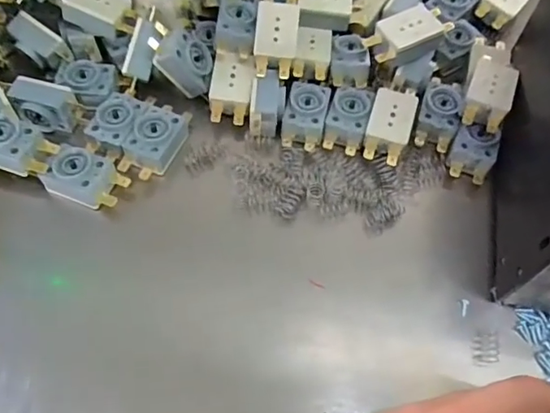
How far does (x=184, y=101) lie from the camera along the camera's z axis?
350 millimetres

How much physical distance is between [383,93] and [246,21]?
10.2cm

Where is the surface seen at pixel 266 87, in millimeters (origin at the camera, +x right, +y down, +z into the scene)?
(-6, -76, 329)

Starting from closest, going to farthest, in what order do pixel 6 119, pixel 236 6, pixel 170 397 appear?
1. pixel 6 119
2. pixel 236 6
3. pixel 170 397

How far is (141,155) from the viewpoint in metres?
0.312

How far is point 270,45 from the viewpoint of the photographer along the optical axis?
32.6 cm

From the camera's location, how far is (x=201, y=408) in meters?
0.414

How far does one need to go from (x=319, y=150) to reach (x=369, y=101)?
45mm

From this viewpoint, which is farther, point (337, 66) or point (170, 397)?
point (170, 397)

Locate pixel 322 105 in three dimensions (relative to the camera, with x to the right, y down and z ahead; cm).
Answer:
(3.0, -6.5, 33.2)

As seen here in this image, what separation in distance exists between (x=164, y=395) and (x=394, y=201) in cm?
23.4

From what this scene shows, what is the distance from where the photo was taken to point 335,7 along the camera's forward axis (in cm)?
35.3

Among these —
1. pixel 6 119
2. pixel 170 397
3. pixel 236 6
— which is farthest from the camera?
pixel 170 397

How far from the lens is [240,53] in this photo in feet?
1.117

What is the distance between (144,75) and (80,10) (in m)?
0.057

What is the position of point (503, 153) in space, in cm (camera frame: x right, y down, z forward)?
(14.2, -3.3, 32.0)

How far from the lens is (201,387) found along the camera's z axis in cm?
41.5

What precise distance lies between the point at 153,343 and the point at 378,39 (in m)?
0.275

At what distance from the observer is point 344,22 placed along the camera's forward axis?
0.361 metres

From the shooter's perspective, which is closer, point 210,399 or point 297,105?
point 297,105

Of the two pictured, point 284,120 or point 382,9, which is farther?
point 382,9

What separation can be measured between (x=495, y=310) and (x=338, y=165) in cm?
12.4

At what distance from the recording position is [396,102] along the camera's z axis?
328mm
